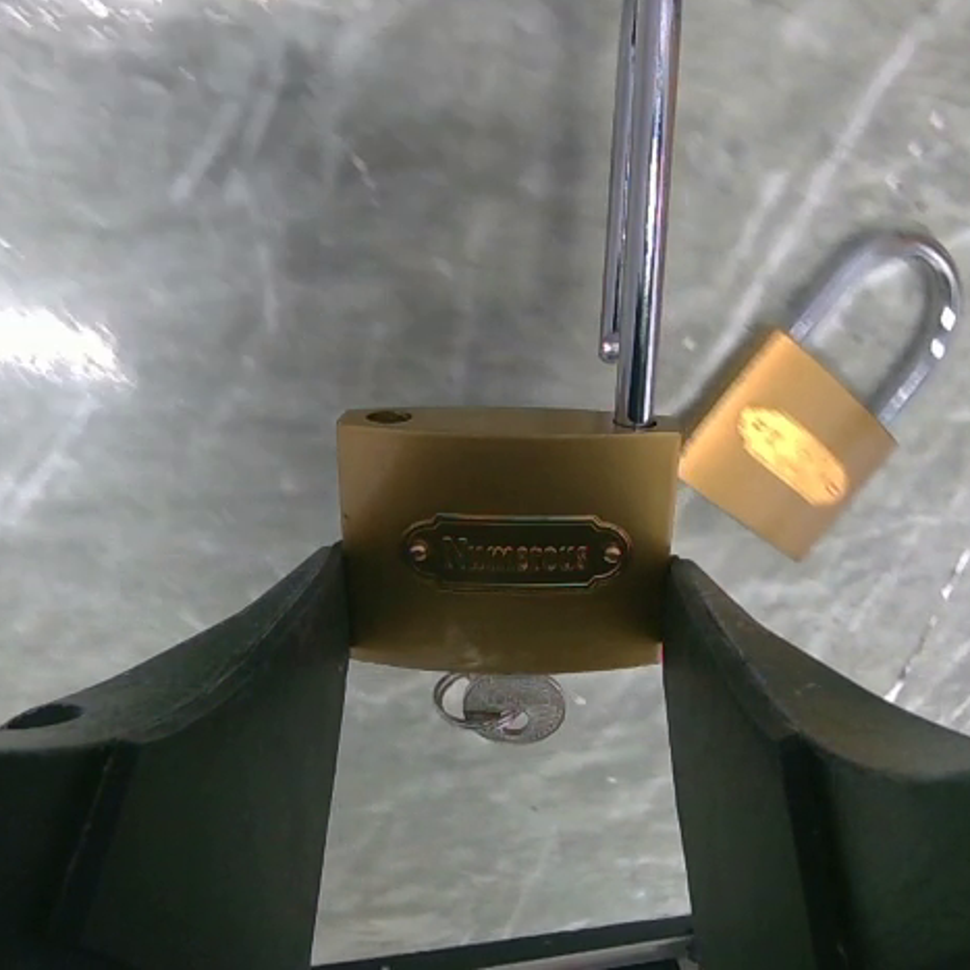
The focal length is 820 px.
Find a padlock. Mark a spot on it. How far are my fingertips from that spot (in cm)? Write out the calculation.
Where the fingertips would meet: pixel (517, 573), depth: about 14.9 cm
Padlock: pixel (782, 455), depth: about 23.9 cm
Ahead = object depth - fingertip depth = 23.9 - 14.9 = 9.0 cm
Right of the fingertips: about 7.4 cm
Down from the fingertips: about -2.4 cm
Distance = sqrt(ahead^2 + right^2 + down^2) = sqrt(9.0^2 + 7.4^2 + (-2.4)^2) = 11.9 cm
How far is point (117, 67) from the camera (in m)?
0.16
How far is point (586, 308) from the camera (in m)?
0.21
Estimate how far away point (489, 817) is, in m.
0.28
